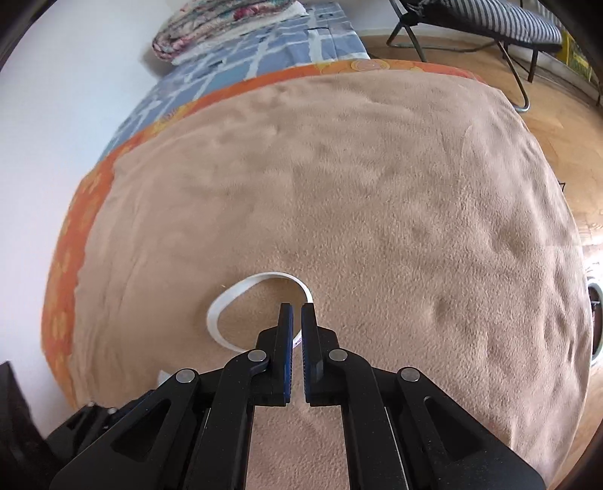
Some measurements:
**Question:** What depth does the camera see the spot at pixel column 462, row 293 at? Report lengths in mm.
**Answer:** 118 mm

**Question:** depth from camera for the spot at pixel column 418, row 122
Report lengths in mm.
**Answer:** 171 mm

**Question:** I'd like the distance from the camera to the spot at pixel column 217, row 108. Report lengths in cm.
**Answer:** 26.8 cm

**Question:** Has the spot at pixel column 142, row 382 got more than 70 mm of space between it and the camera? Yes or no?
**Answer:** Yes

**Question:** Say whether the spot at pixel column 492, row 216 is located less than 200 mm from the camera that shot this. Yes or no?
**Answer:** Yes

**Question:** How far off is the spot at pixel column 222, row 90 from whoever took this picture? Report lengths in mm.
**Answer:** 337 mm

